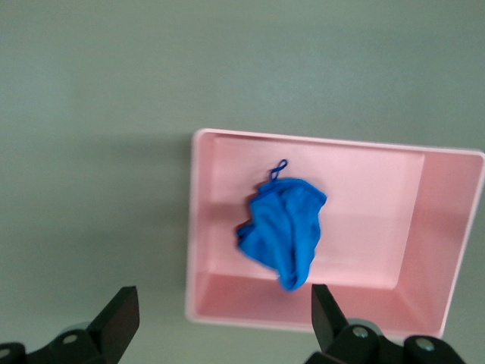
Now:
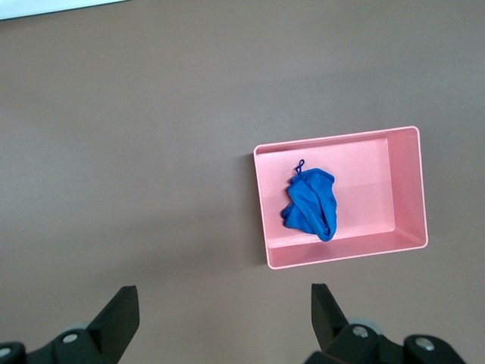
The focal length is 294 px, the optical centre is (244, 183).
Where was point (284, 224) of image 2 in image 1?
[237, 246]
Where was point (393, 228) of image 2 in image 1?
[394, 285]
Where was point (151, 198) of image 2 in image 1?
[53, 168]
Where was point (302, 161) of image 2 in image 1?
[284, 162]
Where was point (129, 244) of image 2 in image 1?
[16, 225]
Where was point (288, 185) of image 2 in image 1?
[254, 193]
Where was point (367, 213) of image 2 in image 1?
[362, 256]
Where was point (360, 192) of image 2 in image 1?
[360, 226]
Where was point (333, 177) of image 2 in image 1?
[324, 197]
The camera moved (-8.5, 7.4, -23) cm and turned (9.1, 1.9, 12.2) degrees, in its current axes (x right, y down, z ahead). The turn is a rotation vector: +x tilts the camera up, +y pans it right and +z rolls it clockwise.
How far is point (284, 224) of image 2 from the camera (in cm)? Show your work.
Same point in image 1: (237, 246)
Lens distortion: small
Corrected for the turn = (237, 246) rotated by (-9.1, -1.9, -12.2) degrees = (246, 298)
Parallax in y = 298 - 224 = 74 px
Pixels from centre = 298 - 183 = 115 px
Depth = (focal length · move down - pixels from centre · move ahead) / parallax = (294 · 7.4 - 115 · (-23)) / 74 = (2175.6 - (-2645)) / 74 = 4820.6 / 74 = 65.1 cm
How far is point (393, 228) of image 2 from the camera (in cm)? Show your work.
Same point in image 1: (394, 285)
Lens distortion: small
Corrected for the turn = (394, 285) rotated by (-9.1, -1.9, -12.2) degrees = (415, 302)
Parallax in y = 302 - 228 = 74 px
Pixels from centre = 302 - 183 = 119 px
Depth = (focal length · move down - pixels from centre · move ahead) / parallax = (294 · 7.4 - 119 · (-23)) / 74 = (2175.6 - (-2737)) / 74 = 4912.6 / 74 = 66.4 cm
